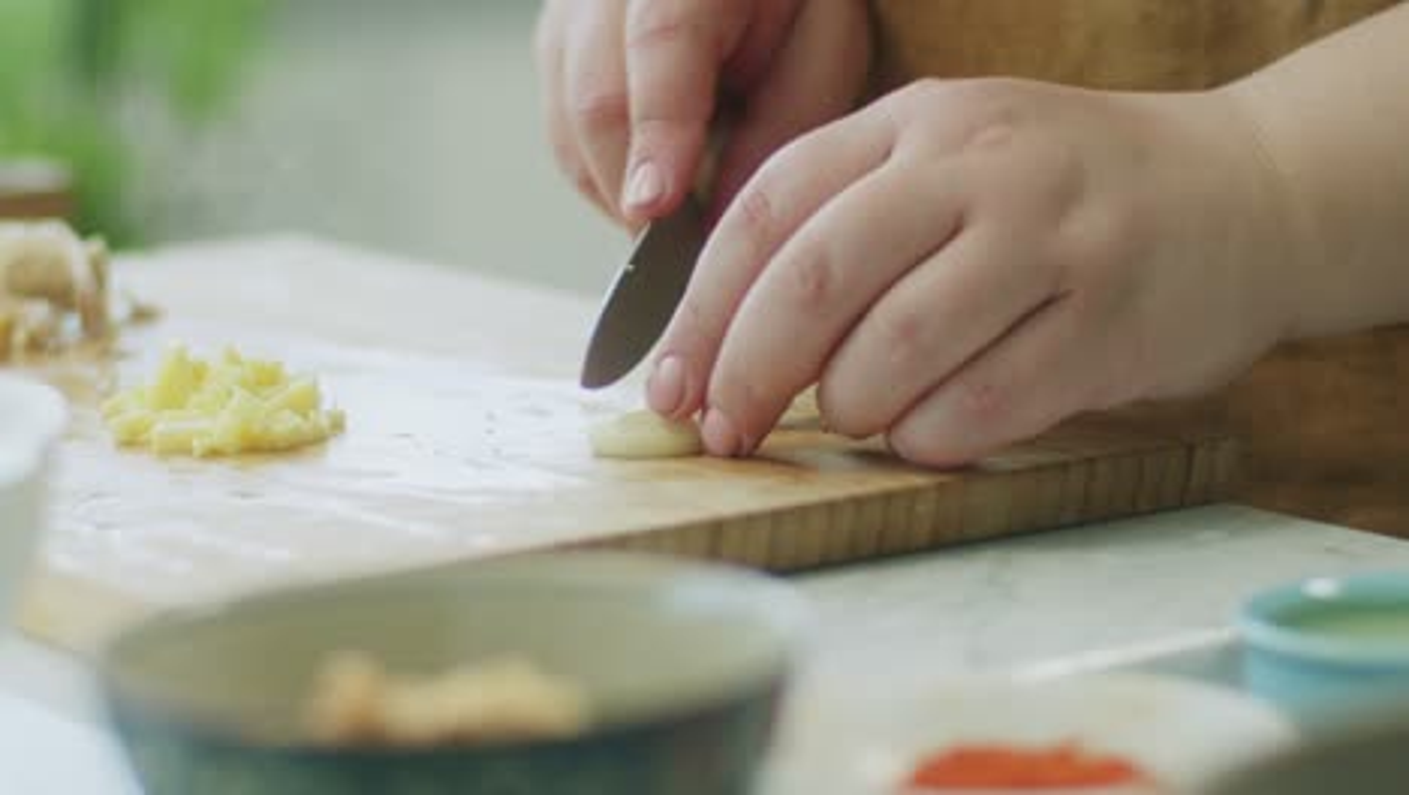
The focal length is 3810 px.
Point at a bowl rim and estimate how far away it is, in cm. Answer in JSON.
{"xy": [284, 594], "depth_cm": 61.9}
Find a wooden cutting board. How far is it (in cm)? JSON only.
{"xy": [501, 456], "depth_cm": 91.2}
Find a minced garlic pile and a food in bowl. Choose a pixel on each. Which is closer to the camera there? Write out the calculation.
Minced garlic pile: at (221, 408), depth ≈ 94.3 cm
Food in bowl: at (441, 703), depth ≈ 58.6 cm
Compare the depths: 58.6 < 94.3
Closer to the camera: food in bowl
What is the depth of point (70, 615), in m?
0.80
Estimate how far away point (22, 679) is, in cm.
79.4
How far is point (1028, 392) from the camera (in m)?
0.88
